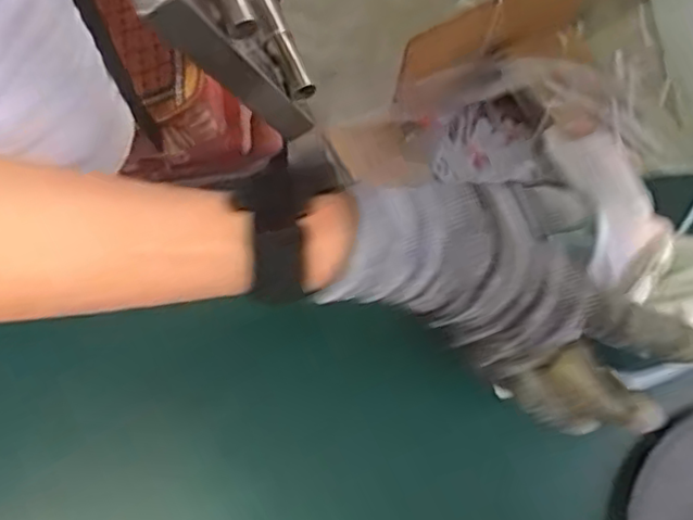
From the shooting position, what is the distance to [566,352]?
0.320m

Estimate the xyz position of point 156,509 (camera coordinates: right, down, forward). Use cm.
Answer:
(-13.9, 18.3, 48.3)

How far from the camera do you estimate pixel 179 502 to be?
487 mm

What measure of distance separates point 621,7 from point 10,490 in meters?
1.465

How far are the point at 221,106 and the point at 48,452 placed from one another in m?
0.426

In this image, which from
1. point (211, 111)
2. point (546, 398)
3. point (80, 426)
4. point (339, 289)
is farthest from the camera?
point (211, 111)

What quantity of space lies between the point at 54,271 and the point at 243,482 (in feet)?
0.963

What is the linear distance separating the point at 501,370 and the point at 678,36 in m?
1.267

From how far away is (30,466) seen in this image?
47.4cm

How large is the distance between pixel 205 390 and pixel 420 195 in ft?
0.970

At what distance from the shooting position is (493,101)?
1108 millimetres

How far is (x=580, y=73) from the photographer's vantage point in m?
1.048

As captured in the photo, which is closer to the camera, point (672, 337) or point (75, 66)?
point (672, 337)

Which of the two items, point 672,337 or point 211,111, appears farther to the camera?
point 211,111

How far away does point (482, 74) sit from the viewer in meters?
1.064

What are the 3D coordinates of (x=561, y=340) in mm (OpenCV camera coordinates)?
(96, 37, 318)

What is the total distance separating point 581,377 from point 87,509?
354 millimetres

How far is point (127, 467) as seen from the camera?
0.491 m

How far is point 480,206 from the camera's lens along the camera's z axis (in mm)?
311

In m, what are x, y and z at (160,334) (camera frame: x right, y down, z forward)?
(-0.149, 0.060, 0.532)

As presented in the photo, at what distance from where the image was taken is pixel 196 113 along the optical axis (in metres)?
0.749

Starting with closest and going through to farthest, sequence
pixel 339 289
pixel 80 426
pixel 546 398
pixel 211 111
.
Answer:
1. pixel 339 289
2. pixel 546 398
3. pixel 80 426
4. pixel 211 111
